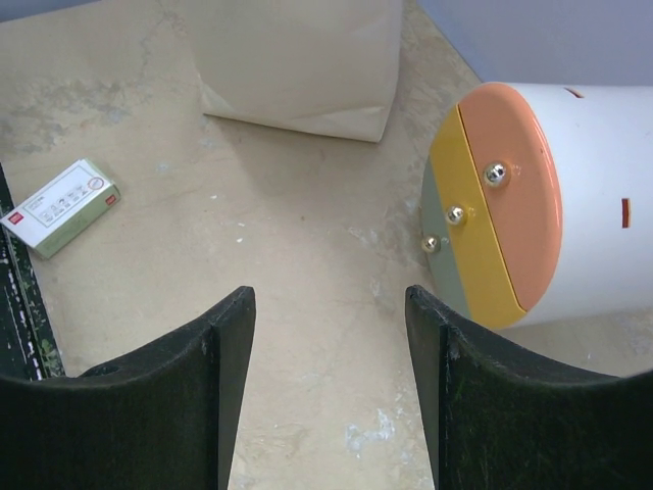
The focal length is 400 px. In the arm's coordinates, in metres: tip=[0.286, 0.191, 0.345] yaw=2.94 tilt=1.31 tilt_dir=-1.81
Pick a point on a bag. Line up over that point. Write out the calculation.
Bag: at (300, 65)
Spot straight below the gripper: (299, 381)
Error right in the picture ≈ -0.014 m
Error up in the picture ≈ 0.333 m
Picture right, in the arm's axes = (cos(yaw), sin(yaw)) = (cos(2.94), sin(2.94)) = (-0.980, 0.200)
Picture up, in the arm's axes = (-sin(yaw), cos(yaw)) = (-0.200, -0.980)
Move = error right × picture right + error up × picture up = -0.014 × (-0.980, 0.200) + 0.333 × (-0.200, -0.980) = (-0.053, -0.329) m
Goal = tip + move = (0.286, 0.191) + (-0.053, -0.329) = (0.233, -0.138) m
Distance to move = √((-0.053)² + (-0.329)²) = 0.333 m
Lined up to begin with (within 0.02 m)? 0.333 ≥ 0.02, so no
